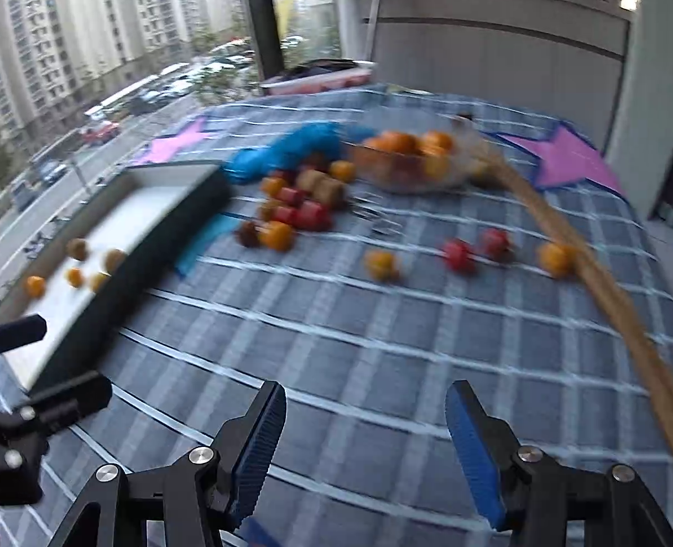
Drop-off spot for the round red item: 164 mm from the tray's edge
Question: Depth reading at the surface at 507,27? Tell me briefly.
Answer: Somewhere near 37.5 in.

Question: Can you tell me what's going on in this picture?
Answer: Robot gripper fingers reach over a checked cloth scattered with small round fruit-like items, with a bowl, a tray and a long wooden stick nearby, and a street with buildings visible outside.

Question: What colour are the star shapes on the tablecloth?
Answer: Pink with dark blue edges.

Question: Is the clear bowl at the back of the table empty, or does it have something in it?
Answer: The clear bowl has orange, round fruit-like items in it.

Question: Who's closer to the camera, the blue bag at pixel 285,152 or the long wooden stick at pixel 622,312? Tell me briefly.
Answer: the long wooden stick

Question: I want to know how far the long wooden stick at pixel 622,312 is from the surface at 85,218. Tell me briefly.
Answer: Close to 21.9 in.

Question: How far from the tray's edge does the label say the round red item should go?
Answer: The label says it should go 164 mm from the tray's edge.

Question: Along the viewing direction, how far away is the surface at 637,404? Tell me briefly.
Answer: Somewhere near 4.9 in.

